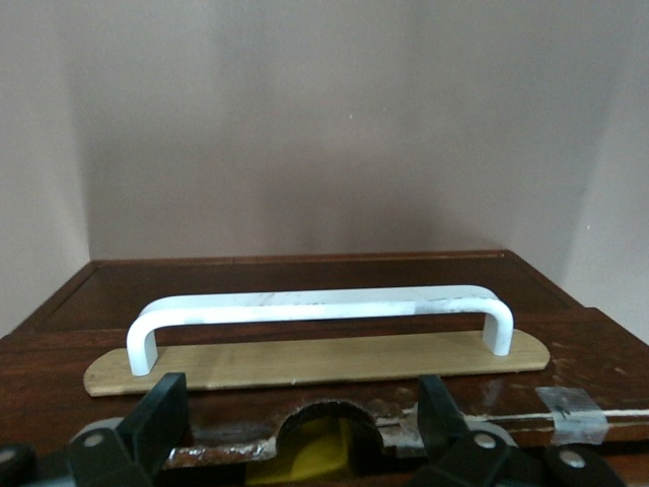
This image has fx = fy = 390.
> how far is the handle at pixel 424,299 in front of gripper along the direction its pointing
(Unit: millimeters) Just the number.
7
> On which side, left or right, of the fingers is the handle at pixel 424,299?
right
